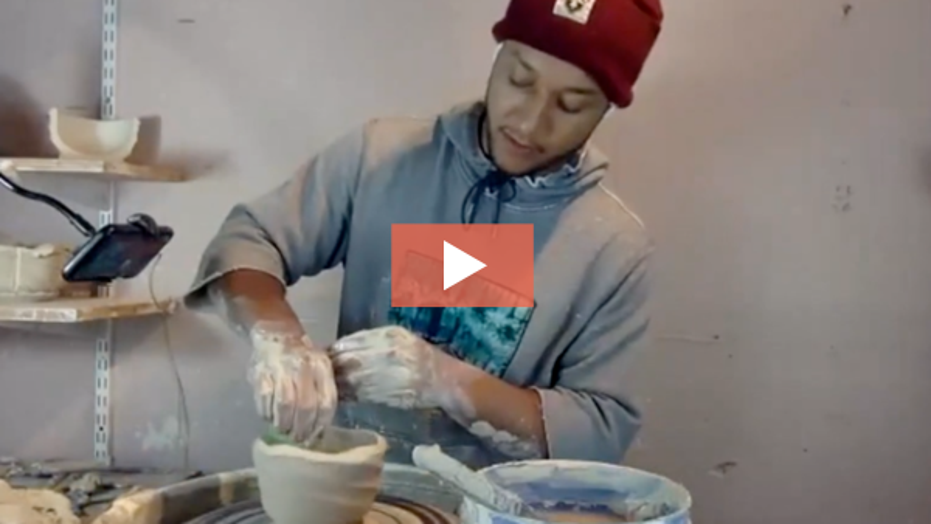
the smartphone distance from viewpoint (feet) ... 6.4
the gray hoodie width, estimated (feet) ... 1.6
physical length of the smartphone (feet) ... 0.5
the white ceramic bowl seen at column 92, row 137 longest visible dimension (feet) ... 0.4
the white ceramic bowl seen at column 92, row 137/the gray hoodie farther from lens ... white ceramic bowl
